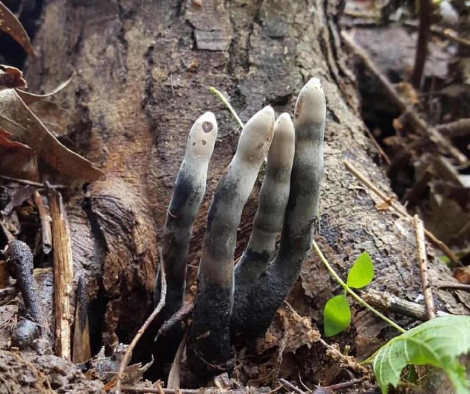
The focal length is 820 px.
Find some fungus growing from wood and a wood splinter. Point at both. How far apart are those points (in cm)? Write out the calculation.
Fungus growing from wood: at (276, 209), depth ≈ 22.7 cm
Wood splinter: at (61, 273), depth ≈ 24.5 cm
Gap across the image ≈ 6.6 cm
Depth gap = 24.5 - 22.7 = 1.8 cm
Straight-line distance = sqrt(gap across the image^2 + depth gap^2) = sqrt(6.6^2 + 1.8^2) = 6.8 cm
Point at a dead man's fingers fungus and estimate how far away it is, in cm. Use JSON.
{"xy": [223, 248], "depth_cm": 22.1}
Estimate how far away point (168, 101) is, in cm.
29.7
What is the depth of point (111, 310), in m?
0.253
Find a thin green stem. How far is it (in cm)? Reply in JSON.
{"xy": [352, 292], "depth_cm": 23.7}
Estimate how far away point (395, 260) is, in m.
0.262
